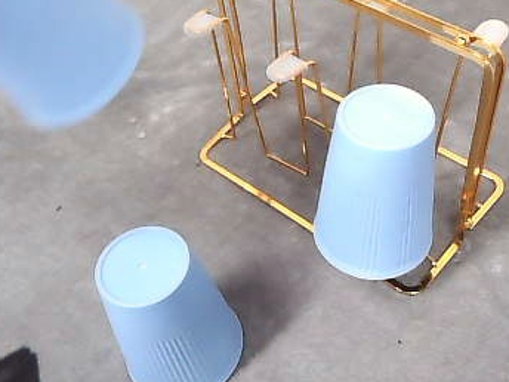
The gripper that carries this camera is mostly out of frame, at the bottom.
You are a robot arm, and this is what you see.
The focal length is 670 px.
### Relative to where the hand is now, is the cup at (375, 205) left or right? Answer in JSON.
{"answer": "right"}

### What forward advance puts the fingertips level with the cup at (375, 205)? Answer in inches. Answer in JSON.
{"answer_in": 10.1}

